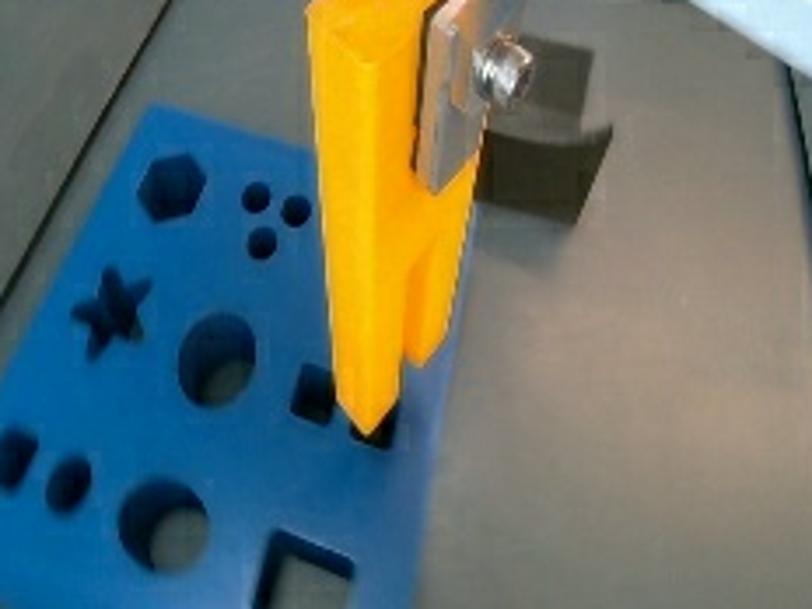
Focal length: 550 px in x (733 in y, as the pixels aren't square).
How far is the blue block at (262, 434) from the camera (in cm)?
28.4
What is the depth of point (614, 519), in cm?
30.9
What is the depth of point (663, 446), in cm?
32.7
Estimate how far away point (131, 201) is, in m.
0.338
